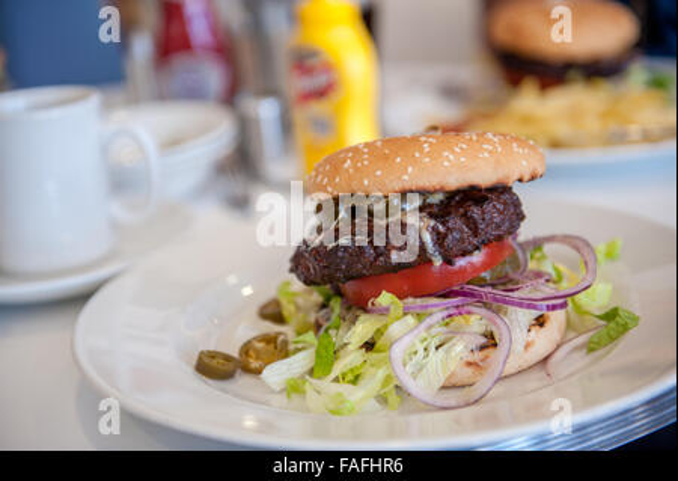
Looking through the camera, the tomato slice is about 533mm away.
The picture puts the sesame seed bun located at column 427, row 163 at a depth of 513mm.
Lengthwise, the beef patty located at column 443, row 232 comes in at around 114mm.
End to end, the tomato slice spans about 85mm.
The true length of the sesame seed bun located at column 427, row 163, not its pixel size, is 109mm.
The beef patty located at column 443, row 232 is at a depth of 525mm.
